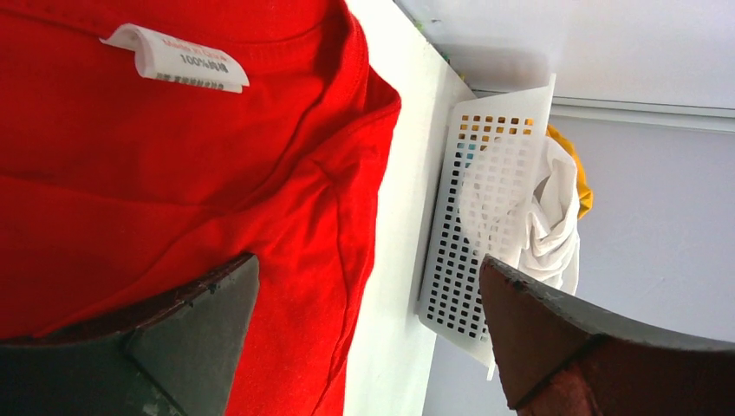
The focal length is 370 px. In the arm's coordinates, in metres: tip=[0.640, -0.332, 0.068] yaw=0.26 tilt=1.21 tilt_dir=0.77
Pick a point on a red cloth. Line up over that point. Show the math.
Red cloth: at (166, 177)
Where the gripper would land: (288, 242)
Offset right in the image ~ -0.042 m
Offset up in the image ~ 0.040 m
Image right, in the arm's axes = (cos(yaw), sin(yaw)) = (cos(0.26), sin(0.26)) = (0.966, 0.257)
Image up, in the arm's axes = (-sin(yaw), cos(yaw)) = (-0.257, 0.966)
Move = offset right * image right + offset up * image up = -0.042 * (0.966, 0.257) + 0.040 * (-0.257, 0.966) = (-0.051, 0.028) m
Goal = tip + move = (0.640, -0.332) + (-0.051, 0.028) = (0.589, -0.304) m
Length of the move = sqrt((-0.051)**2 + 0.028**2) = 0.058 m
Lined up already (within 0.02 m)? 0.058 >= 0.02, so no
